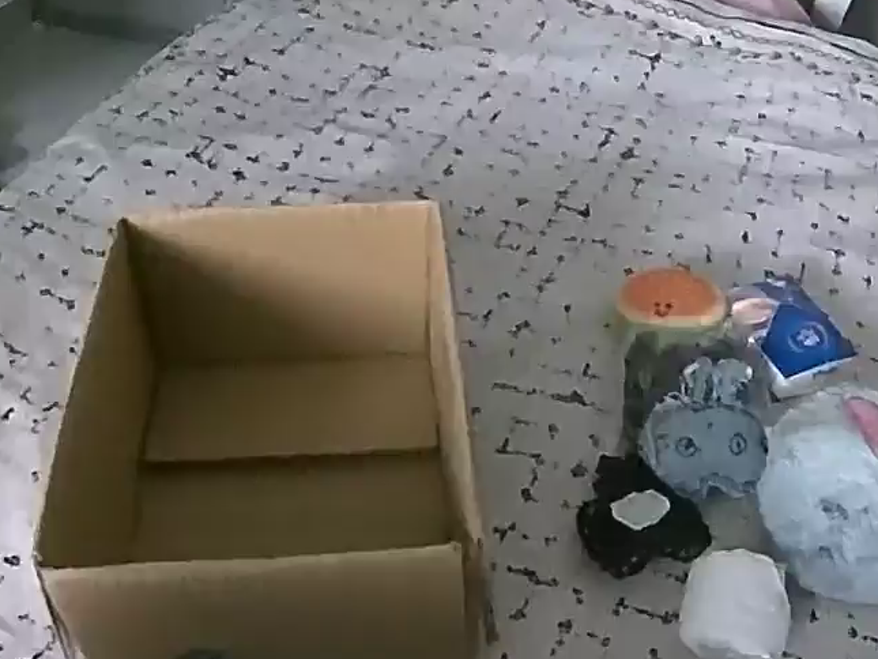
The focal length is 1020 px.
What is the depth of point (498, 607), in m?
0.424
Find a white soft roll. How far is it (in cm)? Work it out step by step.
Location: (735, 617)
Edge pixels: (684, 600), (790, 616)
Apparent size = sqrt((790 - 684)^2 + (616 - 600)^2) = 107 px
True size ≈ 4.5 cm
Depth = focal length * true size / apparent size = 1020 * 4.5 / 107 = 42.9 cm
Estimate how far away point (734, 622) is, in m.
0.396
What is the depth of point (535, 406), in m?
0.508
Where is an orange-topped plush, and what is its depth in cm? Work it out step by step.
Location: (667, 298)
Edge pixels: (618, 299), (726, 299)
Apparent size = 726 - 618 = 108 px
True size ≈ 5.7 cm
Depth = focal length * true size / apparent size = 1020 * 5.7 / 108 = 53.8 cm
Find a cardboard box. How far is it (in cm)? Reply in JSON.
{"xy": [259, 488], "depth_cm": 44.8}
